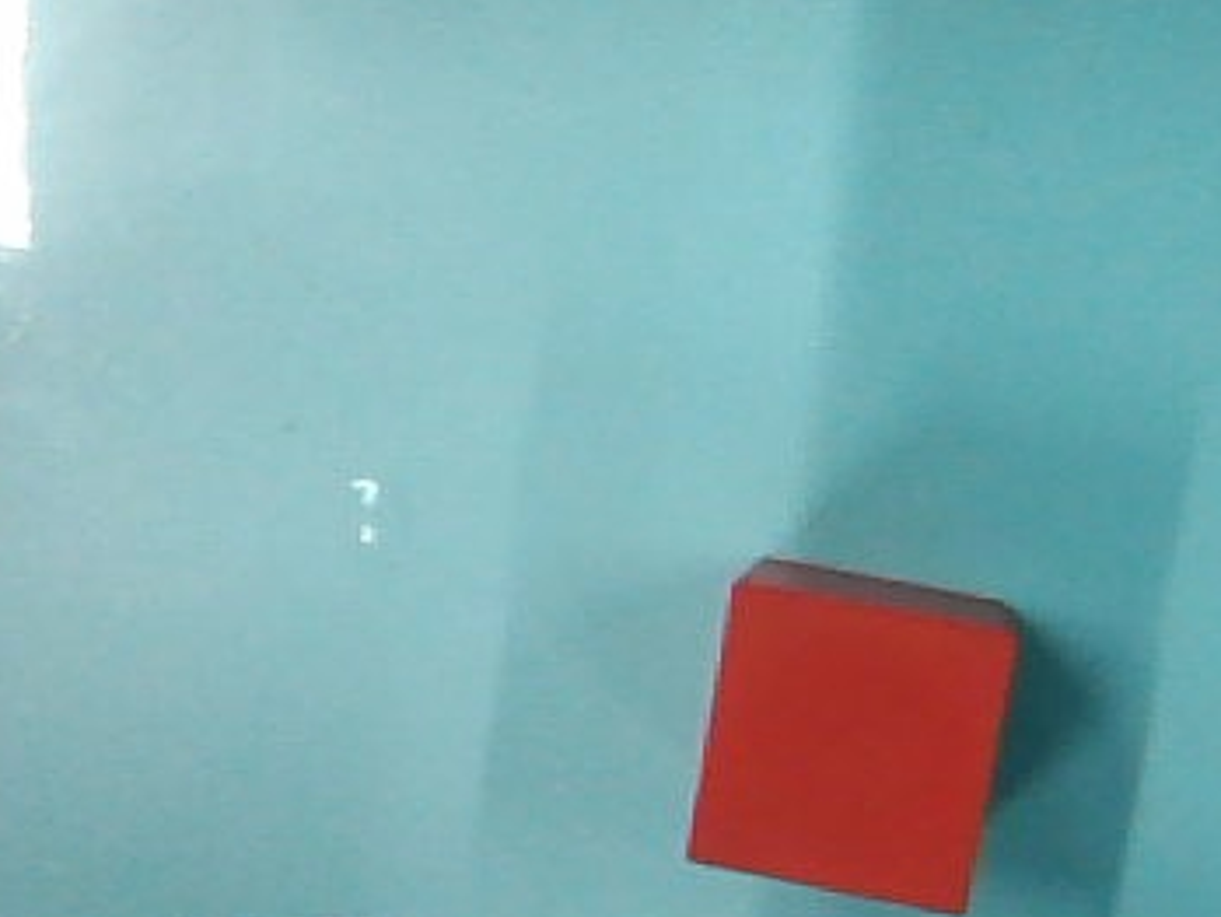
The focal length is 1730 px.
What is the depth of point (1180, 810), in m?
0.243
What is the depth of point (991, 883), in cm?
24.5
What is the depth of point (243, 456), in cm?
24.6
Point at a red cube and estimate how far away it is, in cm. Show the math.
Pixel: (858, 687)
Edge pixels: (713, 706), (995, 761)
Span in pixels = sqrt((995 - 713)^2 + (761 - 706)^2) = 287 px
Physical span: about 3.4 cm
Distance from the camera = focal length * physical span / span in pixels = 1730 * 3.4 / 287 = 20.5 cm
